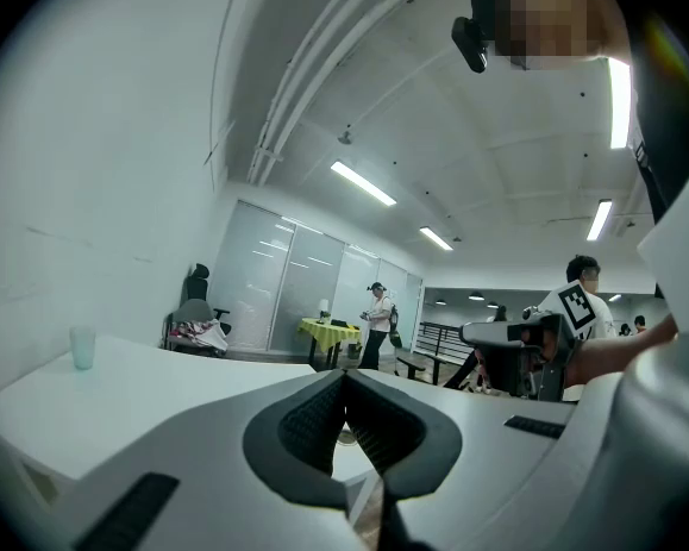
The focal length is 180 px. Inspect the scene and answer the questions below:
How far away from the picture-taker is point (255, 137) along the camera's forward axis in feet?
6.74

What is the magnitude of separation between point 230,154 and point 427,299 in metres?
6.71

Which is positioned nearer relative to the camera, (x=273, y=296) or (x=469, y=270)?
(x=273, y=296)

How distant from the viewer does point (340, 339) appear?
2.29 m

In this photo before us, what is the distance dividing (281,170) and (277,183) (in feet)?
0.86

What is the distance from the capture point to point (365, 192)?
342.2 centimetres

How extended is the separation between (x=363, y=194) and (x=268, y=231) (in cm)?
202.6

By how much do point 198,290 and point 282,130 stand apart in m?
2.13

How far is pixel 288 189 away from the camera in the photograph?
9.466 ft

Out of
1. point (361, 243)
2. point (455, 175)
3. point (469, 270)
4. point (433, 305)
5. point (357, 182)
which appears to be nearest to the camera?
point (357, 182)

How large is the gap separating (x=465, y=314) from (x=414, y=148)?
5469 mm

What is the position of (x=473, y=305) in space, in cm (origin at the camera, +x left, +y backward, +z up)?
(-442.7, -538.9, -98.7)

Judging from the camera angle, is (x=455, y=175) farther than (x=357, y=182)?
Yes

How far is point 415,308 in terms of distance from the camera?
485.4cm

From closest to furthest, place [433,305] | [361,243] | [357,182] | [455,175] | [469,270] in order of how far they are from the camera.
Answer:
[357,182]
[455,175]
[361,243]
[469,270]
[433,305]

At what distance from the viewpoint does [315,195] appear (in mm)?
3184

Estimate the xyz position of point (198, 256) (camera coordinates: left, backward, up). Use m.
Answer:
(1.982, -2.033, 0.278)

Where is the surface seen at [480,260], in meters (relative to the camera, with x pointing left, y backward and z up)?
(-3.656, -4.201, 0.448)

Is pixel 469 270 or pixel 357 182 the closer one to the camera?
pixel 357 182

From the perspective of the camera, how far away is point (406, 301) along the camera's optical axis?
460.4 centimetres

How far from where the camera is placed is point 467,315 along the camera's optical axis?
541.4cm

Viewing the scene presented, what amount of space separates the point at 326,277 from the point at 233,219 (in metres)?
1.83

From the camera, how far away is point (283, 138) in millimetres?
1636
